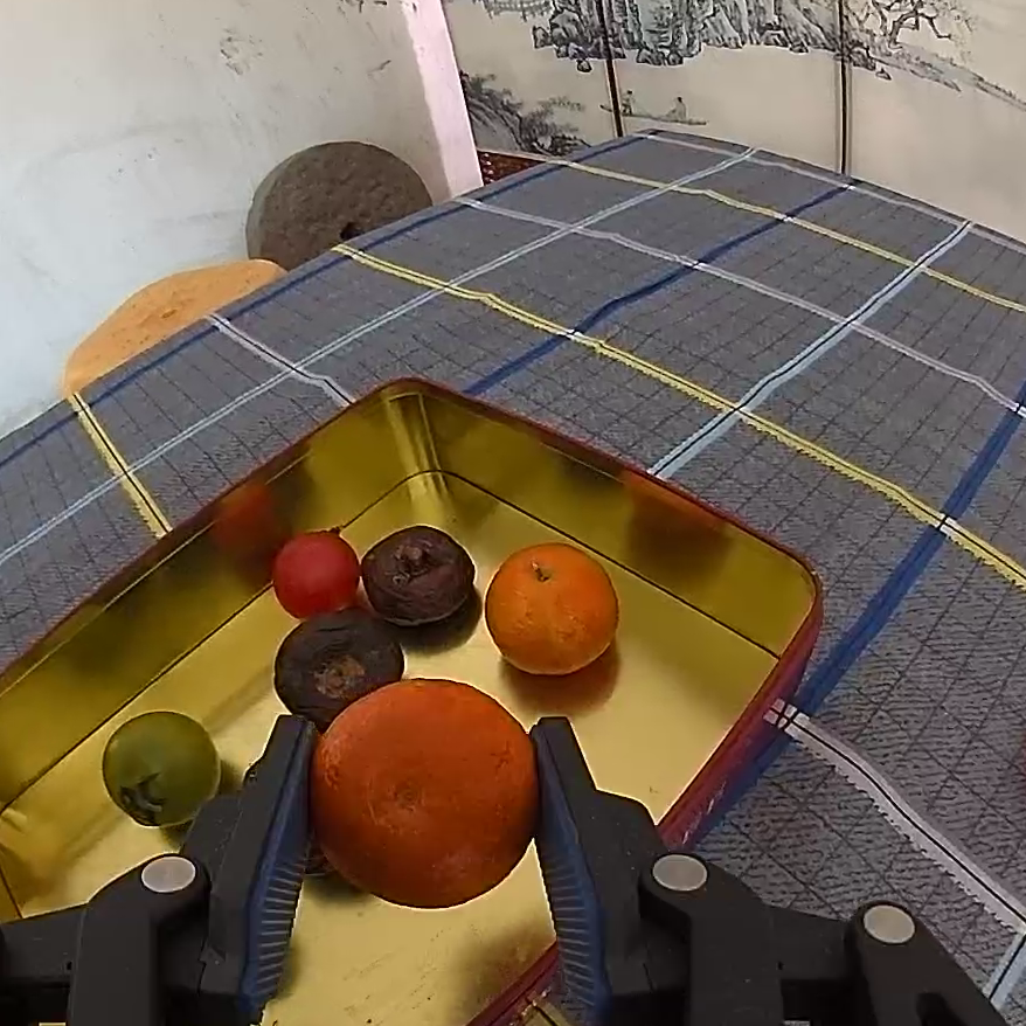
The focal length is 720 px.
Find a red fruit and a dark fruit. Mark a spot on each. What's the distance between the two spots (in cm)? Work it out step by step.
Red fruit: at (318, 568), depth: about 24.1 cm
Dark fruit: at (415, 579), depth: about 23.7 cm
Gap in the image plane: about 3.3 cm
Depth gap = 24.1 - 23.7 = 0.4 cm
Straight-line distance = sqrt(gap in the image plane^2 + depth gap^2) = sqrt(3.3^2 + 0.4^2) = 3.3 cm
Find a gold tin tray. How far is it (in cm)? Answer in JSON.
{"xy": [389, 996], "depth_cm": 16.5}
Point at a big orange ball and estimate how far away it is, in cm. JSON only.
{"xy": [422, 780], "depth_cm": 10.3}
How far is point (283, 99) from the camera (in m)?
1.40
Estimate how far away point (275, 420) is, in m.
0.35
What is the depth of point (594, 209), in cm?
46.8
